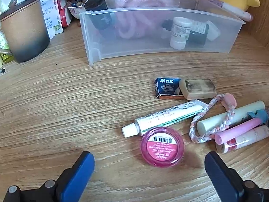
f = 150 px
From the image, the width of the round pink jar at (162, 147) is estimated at 3.6 centimetres.
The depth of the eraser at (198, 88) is 15.1 centimetres.
